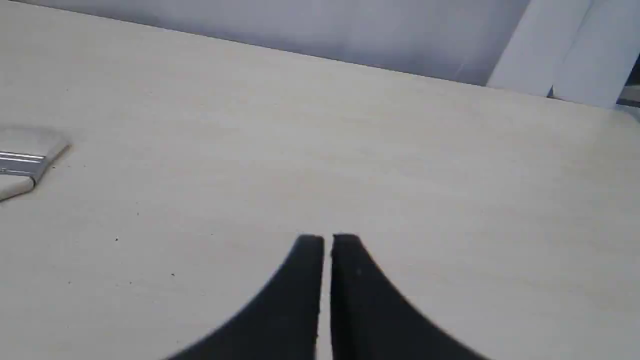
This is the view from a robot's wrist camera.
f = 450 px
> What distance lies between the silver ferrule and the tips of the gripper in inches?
Approx. 14.0 inches
